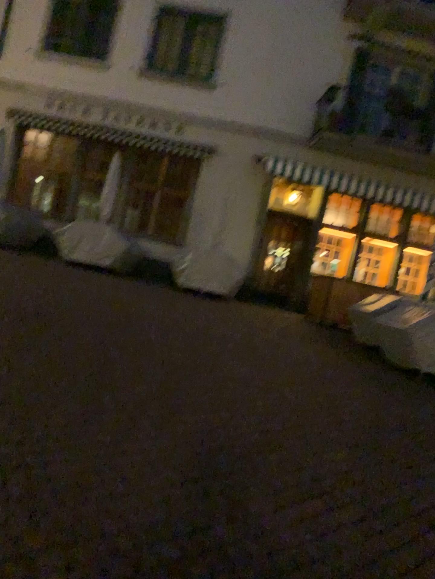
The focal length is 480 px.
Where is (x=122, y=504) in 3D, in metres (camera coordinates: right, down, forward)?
(-0.42, 0.98, 2.14)

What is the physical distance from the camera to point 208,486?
95.6 inches

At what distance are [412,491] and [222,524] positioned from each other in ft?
4.36

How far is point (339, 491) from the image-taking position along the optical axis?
2740mm

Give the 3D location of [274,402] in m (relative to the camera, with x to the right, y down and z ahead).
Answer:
(0.45, 0.93, 3.76)

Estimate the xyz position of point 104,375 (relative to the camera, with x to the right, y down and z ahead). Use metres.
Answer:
(-0.80, 0.66, 3.44)

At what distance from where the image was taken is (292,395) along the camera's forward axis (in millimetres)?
3947

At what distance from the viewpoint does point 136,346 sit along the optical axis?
4.17m

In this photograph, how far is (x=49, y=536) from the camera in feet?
5.99

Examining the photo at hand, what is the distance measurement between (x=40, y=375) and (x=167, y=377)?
3.34ft

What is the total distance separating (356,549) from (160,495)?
92 cm

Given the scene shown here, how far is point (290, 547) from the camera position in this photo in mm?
2098

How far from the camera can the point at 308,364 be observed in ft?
16.1

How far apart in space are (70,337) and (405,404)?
299 cm

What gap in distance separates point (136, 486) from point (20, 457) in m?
0.56

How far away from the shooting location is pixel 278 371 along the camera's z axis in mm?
4516

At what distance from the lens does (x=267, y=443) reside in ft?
10.3
